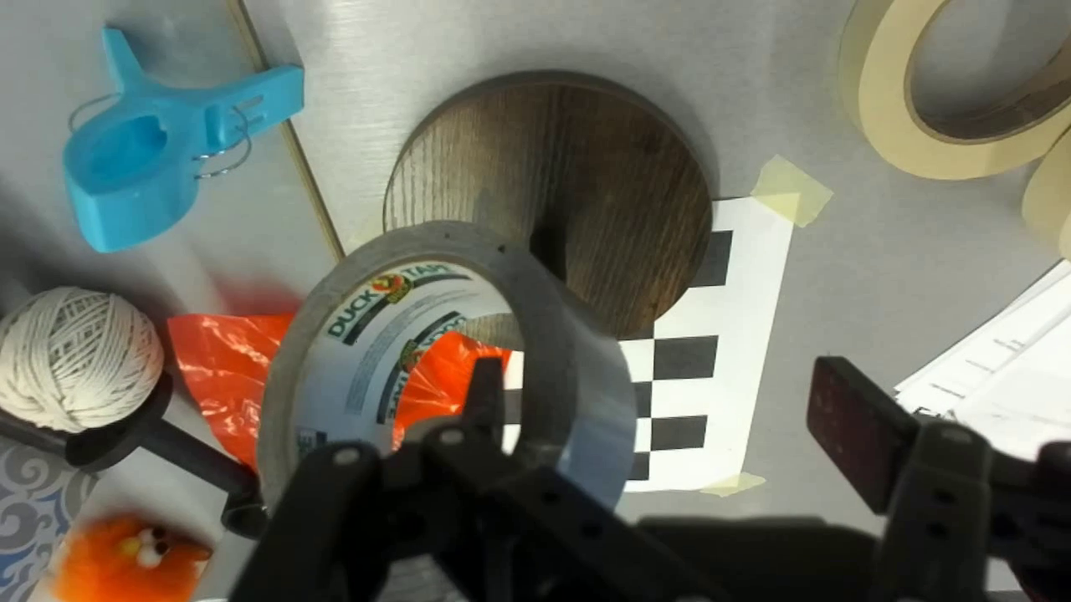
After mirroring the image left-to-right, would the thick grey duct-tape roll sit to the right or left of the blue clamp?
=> Left.
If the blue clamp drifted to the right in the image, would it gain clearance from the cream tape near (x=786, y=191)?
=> No.
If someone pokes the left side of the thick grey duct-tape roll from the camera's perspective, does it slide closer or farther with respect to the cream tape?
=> Closer.
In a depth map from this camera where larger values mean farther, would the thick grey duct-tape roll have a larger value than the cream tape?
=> No.
